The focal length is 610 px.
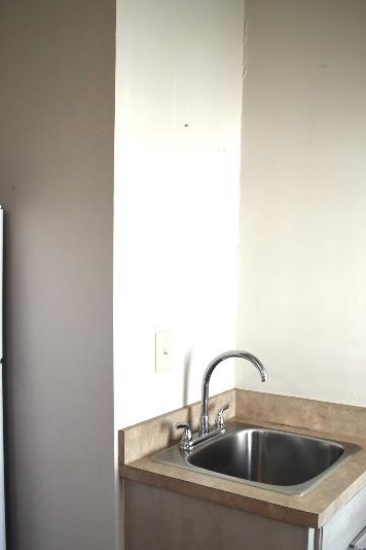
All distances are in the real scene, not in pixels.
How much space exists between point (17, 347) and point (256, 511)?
3.20ft

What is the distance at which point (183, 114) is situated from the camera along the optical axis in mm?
2034

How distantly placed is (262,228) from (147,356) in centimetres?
70

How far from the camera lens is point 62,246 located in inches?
75.4

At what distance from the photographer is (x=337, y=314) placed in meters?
2.12

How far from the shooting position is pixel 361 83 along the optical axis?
207 centimetres

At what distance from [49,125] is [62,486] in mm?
1137

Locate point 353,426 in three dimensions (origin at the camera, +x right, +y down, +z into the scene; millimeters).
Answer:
(591, 527, 2082)

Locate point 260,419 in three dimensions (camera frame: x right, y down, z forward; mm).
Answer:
(292, 543, 2269)

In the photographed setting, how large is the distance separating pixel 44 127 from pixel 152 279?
583 millimetres

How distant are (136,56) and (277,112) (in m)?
0.64

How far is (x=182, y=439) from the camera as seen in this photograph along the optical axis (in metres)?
1.93

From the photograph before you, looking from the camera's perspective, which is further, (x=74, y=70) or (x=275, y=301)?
(x=275, y=301)

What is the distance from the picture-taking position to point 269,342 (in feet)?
7.45

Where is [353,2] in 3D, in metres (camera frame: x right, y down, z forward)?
(0.58, -0.92, 2.08)

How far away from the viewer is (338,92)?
2.12 metres

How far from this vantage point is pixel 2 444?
2015mm

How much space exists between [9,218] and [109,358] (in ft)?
2.06

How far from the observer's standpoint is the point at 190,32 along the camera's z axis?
206cm
